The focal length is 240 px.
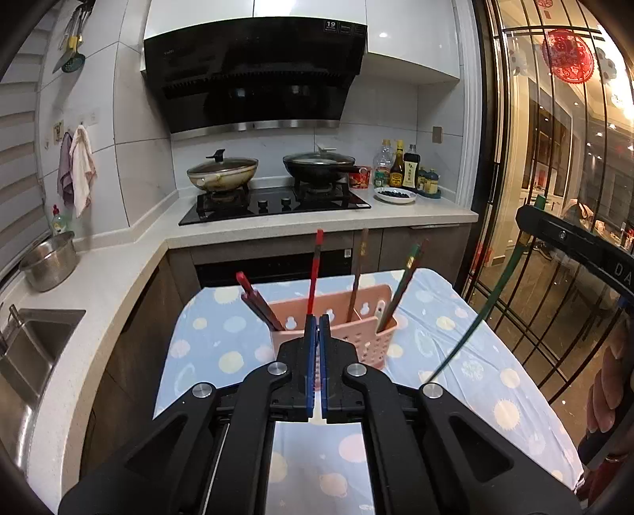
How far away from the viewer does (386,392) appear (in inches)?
2.61

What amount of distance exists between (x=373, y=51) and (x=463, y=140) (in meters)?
0.60

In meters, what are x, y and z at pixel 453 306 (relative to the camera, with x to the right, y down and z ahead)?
(0.334, 0.122, 0.525)

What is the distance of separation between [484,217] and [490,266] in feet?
4.06

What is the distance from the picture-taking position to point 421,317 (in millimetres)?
501

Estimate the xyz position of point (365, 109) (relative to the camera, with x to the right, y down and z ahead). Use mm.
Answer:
(273, -853, 1202)

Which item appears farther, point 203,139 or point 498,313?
point 203,139

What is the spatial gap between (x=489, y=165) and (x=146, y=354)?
1.52 meters

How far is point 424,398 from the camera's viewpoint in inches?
2.42

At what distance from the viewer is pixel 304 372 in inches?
3.22

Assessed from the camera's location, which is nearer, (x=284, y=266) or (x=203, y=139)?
(x=284, y=266)

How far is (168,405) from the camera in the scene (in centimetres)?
28.7

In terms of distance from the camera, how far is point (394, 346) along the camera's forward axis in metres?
0.43

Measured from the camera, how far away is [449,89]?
925 millimetres

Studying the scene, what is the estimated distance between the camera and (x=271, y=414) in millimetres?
65

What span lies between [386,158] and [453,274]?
74.9 centimetres

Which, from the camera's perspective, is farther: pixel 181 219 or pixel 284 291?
pixel 181 219
